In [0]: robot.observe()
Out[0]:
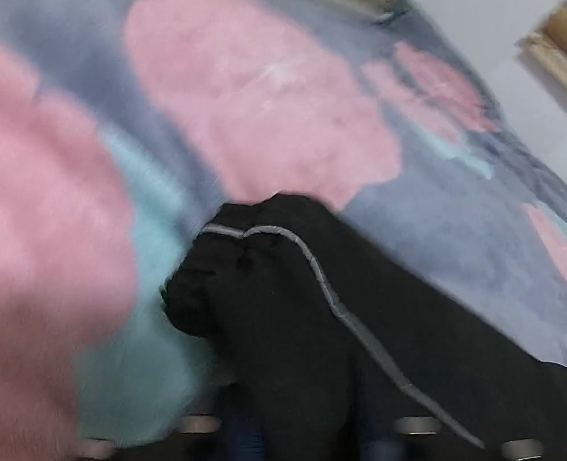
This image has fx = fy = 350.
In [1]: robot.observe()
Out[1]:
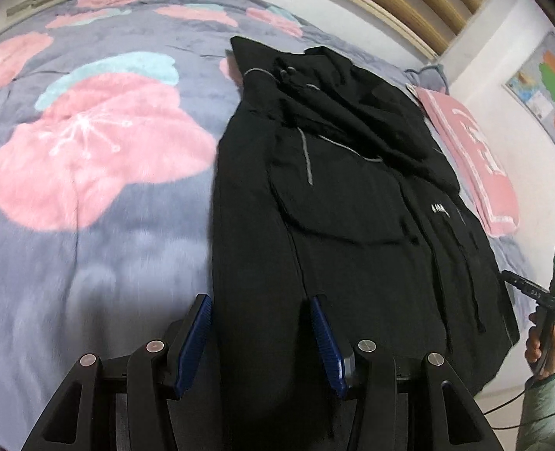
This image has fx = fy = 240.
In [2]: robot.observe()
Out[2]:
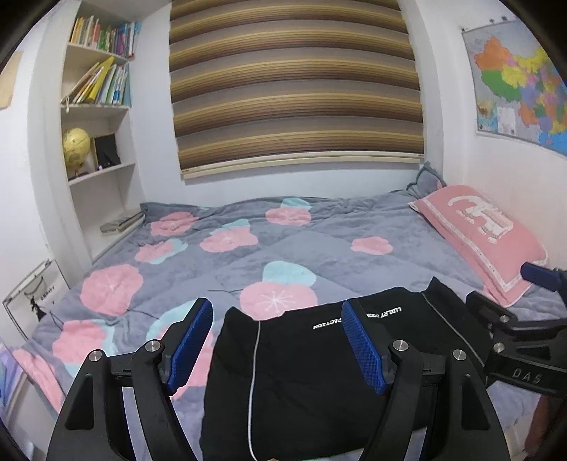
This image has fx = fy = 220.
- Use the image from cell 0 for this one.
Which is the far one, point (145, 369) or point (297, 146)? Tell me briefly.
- Comparing point (145, 369) with point (297, 146), the object at greater depth is point (297, 146).
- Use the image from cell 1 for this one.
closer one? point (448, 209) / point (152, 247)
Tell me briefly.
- Of point (448, 209) and point (152, 247), nearest the camera position is point (152, 247).
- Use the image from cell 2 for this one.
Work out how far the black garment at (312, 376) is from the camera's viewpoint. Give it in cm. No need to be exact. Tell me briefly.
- The black garment at (312, 376) sits 29 cm from the camera.
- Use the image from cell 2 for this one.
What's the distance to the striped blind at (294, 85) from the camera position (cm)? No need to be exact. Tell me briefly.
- The estimated depth of the striped blind at (294, 85) from the camera is 87 cm.
